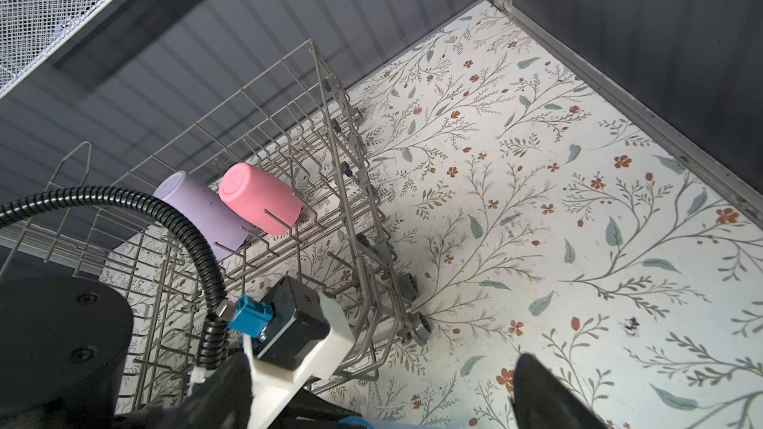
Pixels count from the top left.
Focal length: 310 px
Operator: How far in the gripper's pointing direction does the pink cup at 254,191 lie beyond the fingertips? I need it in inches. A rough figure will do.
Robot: 13 in
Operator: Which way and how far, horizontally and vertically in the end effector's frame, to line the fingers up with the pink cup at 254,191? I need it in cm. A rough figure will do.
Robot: Left: 17 cm, down: 11 cm
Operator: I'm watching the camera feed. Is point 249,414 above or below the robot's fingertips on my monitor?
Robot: Below
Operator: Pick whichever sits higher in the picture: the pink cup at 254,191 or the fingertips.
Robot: The pink cup at 254,191
